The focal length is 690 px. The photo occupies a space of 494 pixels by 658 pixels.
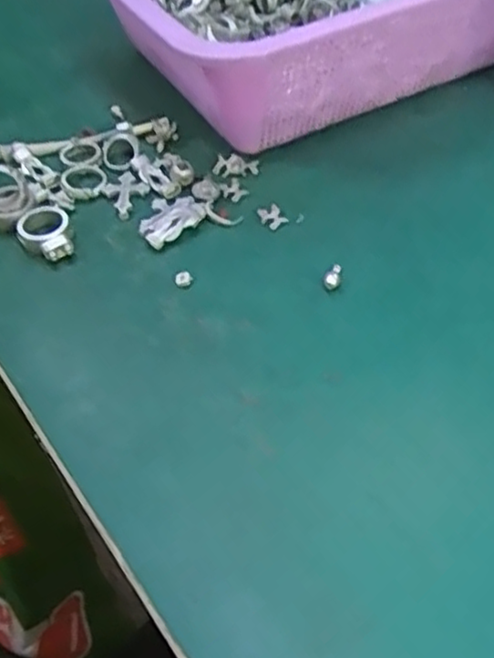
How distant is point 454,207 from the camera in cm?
35.1

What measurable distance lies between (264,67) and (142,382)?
0.158 meters

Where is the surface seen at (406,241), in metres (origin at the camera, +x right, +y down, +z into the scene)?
(0.079, -0.043, 0.338)

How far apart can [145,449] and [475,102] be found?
11.73 inches

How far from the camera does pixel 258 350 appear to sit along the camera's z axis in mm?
305

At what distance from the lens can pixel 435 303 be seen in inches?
12.31

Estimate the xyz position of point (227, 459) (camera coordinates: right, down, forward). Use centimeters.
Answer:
(-0.7, 5.0, 26.7)

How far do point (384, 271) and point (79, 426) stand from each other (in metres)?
0.156

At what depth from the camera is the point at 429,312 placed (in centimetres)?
31.0

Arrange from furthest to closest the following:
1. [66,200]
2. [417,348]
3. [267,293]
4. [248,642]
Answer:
[66,200] > [267,293] > [417,348] > [248,642]

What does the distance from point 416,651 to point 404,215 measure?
20.8cm

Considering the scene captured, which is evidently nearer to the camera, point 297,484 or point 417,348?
point 297,484

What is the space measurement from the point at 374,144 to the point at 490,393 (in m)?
0.178

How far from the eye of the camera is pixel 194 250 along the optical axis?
1.143 feet

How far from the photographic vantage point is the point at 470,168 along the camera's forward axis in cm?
37.5

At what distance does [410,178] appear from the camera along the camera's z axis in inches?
14.65

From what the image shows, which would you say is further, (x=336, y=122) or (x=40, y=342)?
(x=336, y=122)

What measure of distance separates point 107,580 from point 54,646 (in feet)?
0.392

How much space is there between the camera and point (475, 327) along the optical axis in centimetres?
30.4

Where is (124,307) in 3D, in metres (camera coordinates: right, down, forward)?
(-0.057, -0.010, 0.323)

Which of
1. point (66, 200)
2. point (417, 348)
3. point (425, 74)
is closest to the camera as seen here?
point (417, 348)

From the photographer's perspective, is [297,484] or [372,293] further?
[372,293]

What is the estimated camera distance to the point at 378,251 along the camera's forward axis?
1.104 ft
